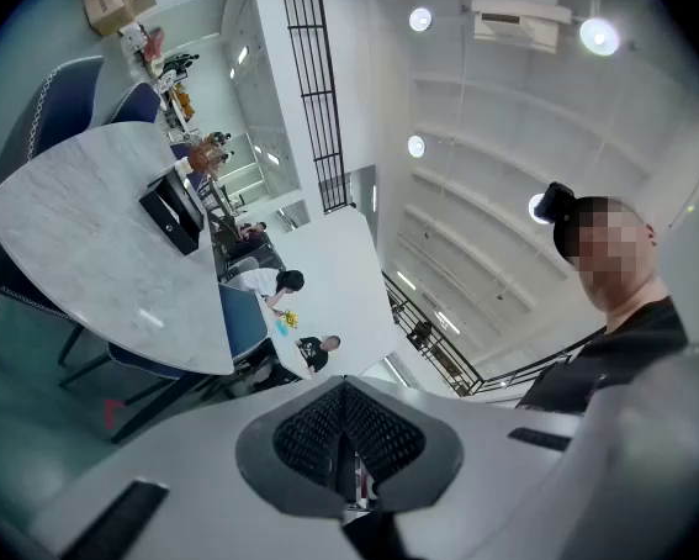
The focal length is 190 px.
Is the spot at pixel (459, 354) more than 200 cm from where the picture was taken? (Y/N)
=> Y
